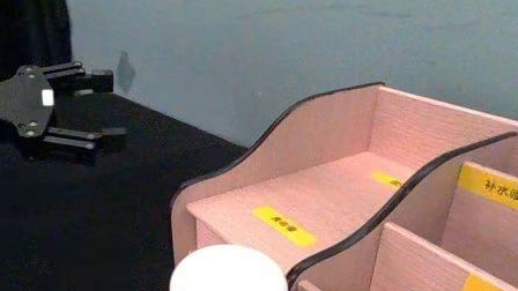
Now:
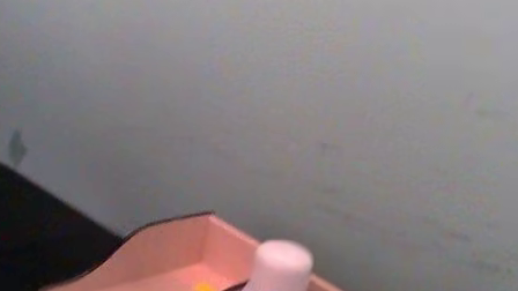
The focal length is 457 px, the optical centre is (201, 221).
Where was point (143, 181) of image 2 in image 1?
[274, 76]
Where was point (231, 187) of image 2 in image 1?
[397, 56]
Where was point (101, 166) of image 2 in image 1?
[220, 69]
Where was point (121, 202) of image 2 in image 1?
[248, 107]
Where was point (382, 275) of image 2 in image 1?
out of view
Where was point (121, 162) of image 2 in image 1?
[245, 58]
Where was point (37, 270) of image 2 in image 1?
[166, 185]
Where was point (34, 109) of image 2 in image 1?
[139, 21]
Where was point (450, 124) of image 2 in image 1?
out of view
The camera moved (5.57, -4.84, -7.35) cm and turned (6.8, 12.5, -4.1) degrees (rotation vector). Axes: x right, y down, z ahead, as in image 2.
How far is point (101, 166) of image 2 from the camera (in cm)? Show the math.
In image 1: (220, 69)
Lens distortion: small
Corrected for the turn = (220, 69) rotated by (-6.8, -12.5, 4.1) degrees = (129, 124)
Parallax in y = 124 - 166 = -42 px
Pixels from centre = 124 - 221 = -97 px
Depth = (focal length * move down - pixels from centre * move ahead) / parallax = (457 * (-4.84) - (-97) * (-7.35)) / (-42) = (-2211.88 - 712.95) / (-42) = -2924.83 / (-42) = 69.6 cm
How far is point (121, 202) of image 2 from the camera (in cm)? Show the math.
In image 1: (248, 107)
Lens distortion: small
Corrected for the turn = (248, 107) rotated by (-6.8, -12.5, 4.1) degrees = (154, 163)
Parallax in y = 163 - 202 = -39 px
Pixels from centre = 163 - 221 = -58 px
Depth = (focal length * move down - pixels from centre * move ahead) / parallax = (457 * (-4.84) - (-58) * (-7.35)) / (-39) = (-2211.88 - 426.3) / (-39) = -2638.18 / (-39) = 67.6 cm
